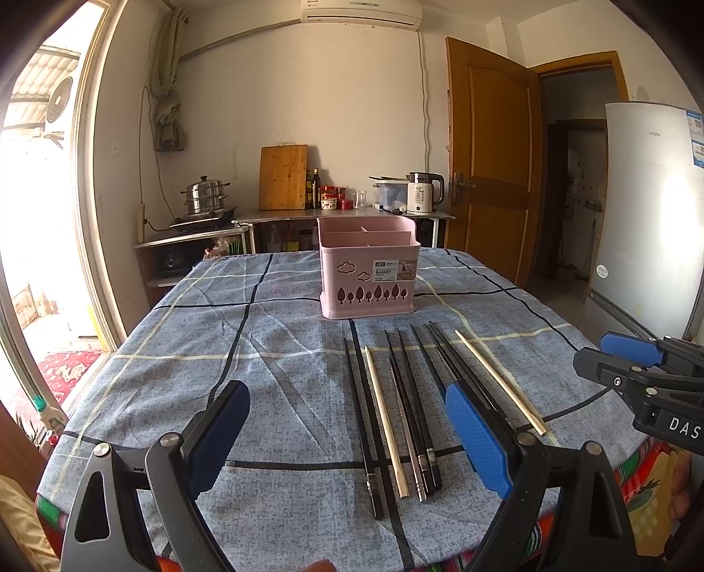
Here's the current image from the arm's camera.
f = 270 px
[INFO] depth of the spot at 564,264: 266.1 centimetres
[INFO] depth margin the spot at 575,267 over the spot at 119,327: 159.2 centimetres
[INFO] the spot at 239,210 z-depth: 164.0 centimetres
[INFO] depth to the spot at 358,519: 14.7 centimetres
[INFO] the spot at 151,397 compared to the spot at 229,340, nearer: the spot at 151,397
